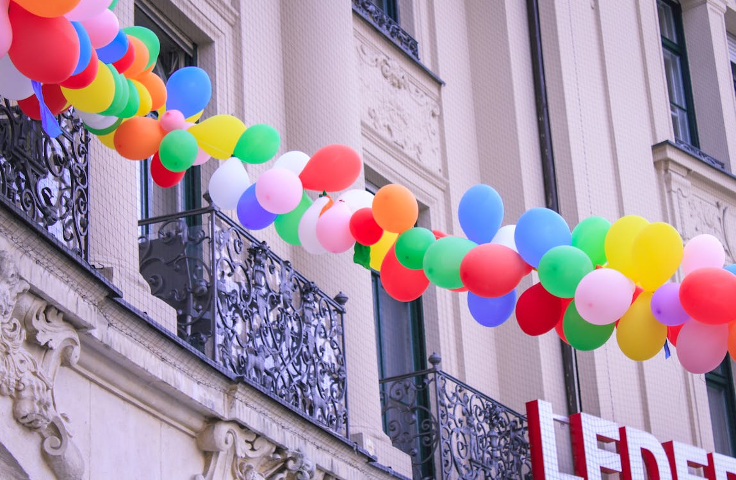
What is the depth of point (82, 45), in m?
5.758
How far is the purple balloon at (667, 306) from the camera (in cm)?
612.9
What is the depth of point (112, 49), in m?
6.340
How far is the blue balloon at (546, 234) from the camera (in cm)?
635.2
